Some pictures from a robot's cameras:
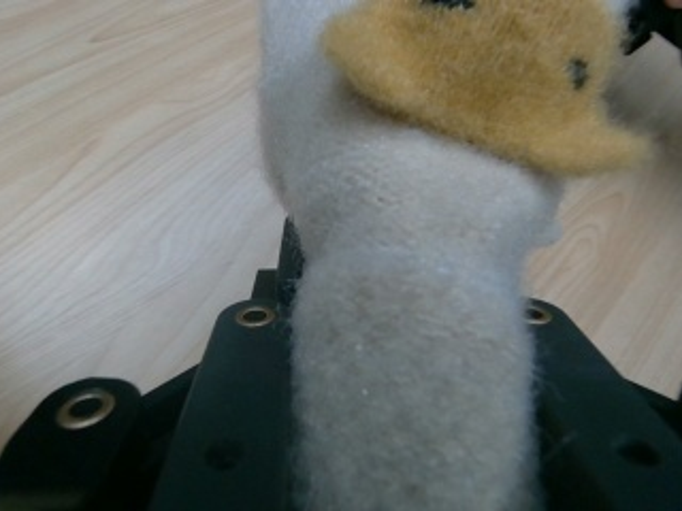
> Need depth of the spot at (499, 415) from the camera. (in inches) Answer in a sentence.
It's 2.4in away.
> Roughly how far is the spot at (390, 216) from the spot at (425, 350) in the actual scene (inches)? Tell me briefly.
approx 0.8in
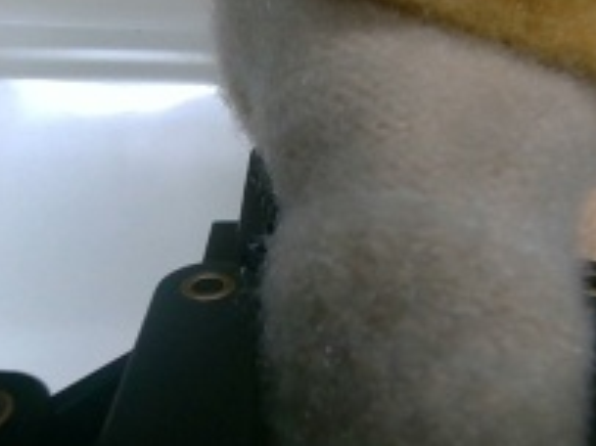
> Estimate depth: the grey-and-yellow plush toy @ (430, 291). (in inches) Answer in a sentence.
It's 2.5in away.
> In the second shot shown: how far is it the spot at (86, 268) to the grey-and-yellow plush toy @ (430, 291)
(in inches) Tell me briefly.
Best guess: 8.4in.
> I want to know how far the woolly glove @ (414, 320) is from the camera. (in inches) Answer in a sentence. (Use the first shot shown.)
The camera is 2.5in from the woolly glove @ (414, 320).
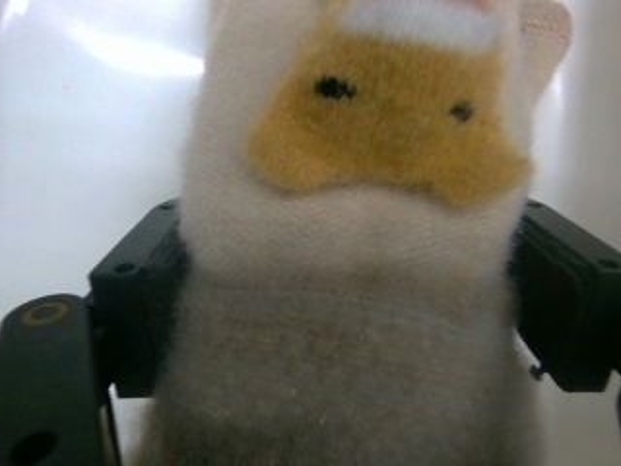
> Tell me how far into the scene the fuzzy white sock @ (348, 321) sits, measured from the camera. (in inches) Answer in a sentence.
The depth is 2.6in.
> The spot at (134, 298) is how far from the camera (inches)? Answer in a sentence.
It's about 2.8in away.
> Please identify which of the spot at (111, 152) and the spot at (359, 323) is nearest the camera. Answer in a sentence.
The nearer one is the spot at (359, 323).
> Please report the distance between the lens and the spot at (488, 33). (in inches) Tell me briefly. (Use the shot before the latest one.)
About 2.8in.
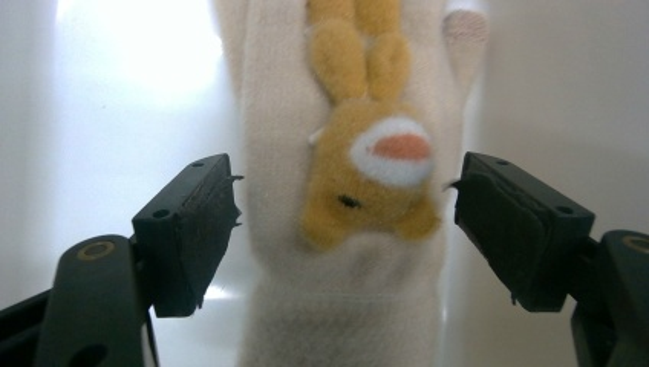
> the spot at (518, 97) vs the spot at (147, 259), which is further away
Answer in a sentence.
The spot at (518, 97) is further.
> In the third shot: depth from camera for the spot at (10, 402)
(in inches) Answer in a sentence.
It's 2.1in away.
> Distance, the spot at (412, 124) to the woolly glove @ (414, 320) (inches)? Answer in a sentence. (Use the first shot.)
It's about 1.2in.
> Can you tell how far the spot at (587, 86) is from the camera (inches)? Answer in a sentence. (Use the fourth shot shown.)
The spot at (587, 86) sits about 6.6in away.
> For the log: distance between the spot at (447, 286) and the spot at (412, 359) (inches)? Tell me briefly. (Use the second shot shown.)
About 0.3in.
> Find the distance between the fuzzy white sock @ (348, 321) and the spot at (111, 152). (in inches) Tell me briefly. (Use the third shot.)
Around 3.5in.
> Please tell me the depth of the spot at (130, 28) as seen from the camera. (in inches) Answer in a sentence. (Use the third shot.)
It's about 4.7in away.
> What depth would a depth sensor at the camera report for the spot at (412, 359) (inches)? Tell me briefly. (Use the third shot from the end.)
Roughly 2.4in.
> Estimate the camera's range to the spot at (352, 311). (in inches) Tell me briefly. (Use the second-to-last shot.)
About 2.7in.
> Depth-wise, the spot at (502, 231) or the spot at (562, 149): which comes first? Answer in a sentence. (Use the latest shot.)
It looks like the spot at (502, 231) is nearer.
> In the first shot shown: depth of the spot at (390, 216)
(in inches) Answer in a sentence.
The depth is 2.7in.
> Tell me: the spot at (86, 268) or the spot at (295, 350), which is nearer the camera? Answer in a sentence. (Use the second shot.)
The spot at (295, 350) is in front.
